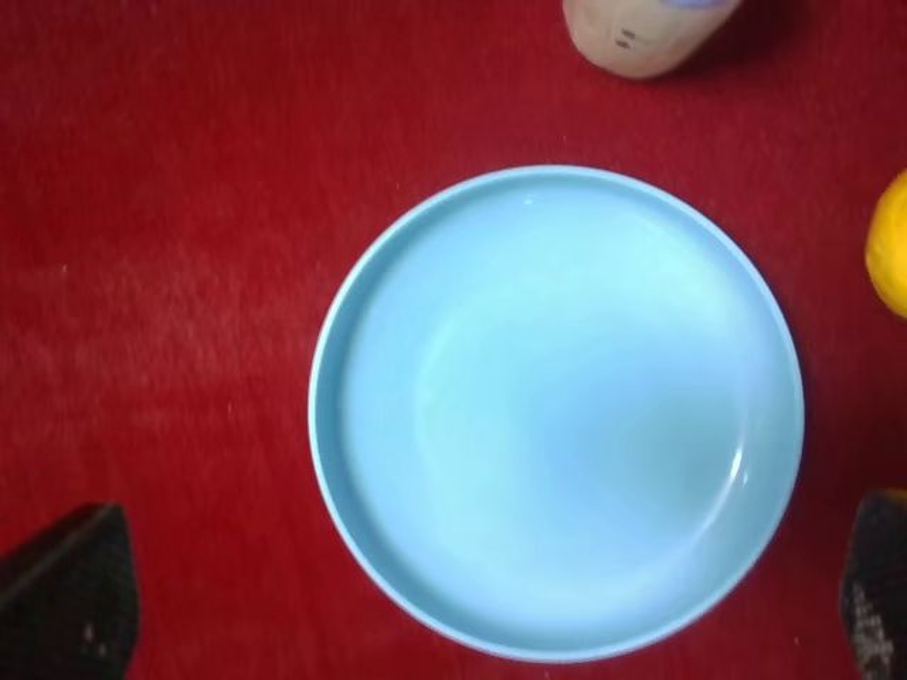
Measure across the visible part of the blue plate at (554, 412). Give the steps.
Real size ≈ 21.1 cm
Opposite edges: (308, 414), (804, 414)
Size in pixels = 804 - 308 = 496 px
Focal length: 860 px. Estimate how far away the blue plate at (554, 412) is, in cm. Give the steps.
Distance = focal length · real size / size in pixels = 860 · 21.1 / 496 = 36.6 cm
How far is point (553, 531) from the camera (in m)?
0.401
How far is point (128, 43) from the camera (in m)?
0.391
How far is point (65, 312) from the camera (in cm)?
39.9
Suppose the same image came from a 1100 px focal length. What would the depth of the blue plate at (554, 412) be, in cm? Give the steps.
Distance = focal length · real size / size in pixels = 1100 · 21.1 / 496 = 46.8 cm
